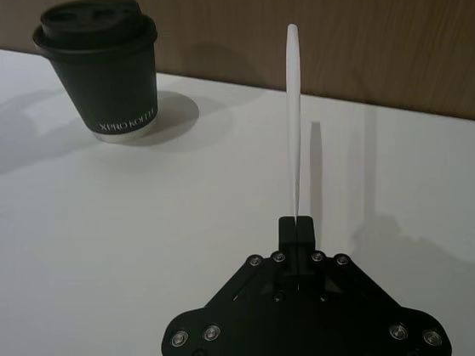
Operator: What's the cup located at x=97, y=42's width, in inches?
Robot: approx. 3.4in
